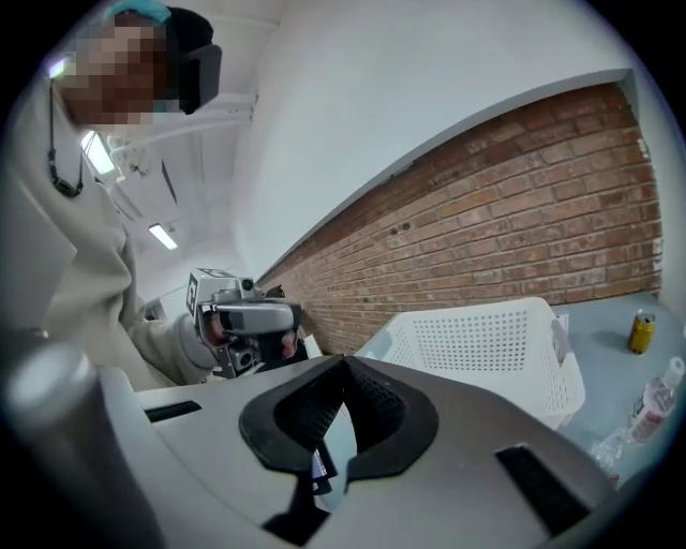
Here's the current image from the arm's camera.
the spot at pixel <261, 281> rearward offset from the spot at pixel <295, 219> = 227 cm
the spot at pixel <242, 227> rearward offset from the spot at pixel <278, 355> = 240 cm
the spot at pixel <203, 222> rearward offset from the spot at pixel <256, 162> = 156 cm
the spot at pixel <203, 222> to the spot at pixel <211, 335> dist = 417 cm
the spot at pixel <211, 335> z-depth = 18 cm
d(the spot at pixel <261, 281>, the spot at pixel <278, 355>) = 367 cm
